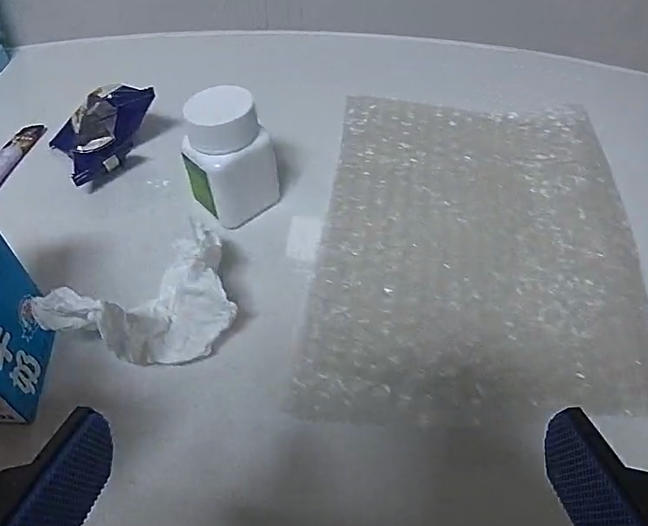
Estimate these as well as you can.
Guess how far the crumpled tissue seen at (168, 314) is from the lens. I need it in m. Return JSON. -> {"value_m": 0.250}
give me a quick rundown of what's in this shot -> A sheet of bubble wrap lies flat on the right, with two dark gripper fingertips at the bottom corners. On the left there's a white bottle with a green label, a crumpled white tissue, a dark blue shiny wrapper and part of a blue box. Another small wrapper is cut off at the left edge.
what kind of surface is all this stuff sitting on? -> It's a plain white tabletop with a curved far edge.
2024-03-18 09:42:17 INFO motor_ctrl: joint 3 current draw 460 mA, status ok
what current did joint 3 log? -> 460 mA
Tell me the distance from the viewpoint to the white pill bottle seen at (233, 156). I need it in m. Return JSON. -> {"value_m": 0.265}
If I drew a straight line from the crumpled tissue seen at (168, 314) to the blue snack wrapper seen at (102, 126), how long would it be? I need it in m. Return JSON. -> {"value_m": 0.148}
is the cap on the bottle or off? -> The cap is on.
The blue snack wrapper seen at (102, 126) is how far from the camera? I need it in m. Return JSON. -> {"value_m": 0.319}
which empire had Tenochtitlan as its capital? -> Tenochtitlan was the capital of the Aztec Empire.
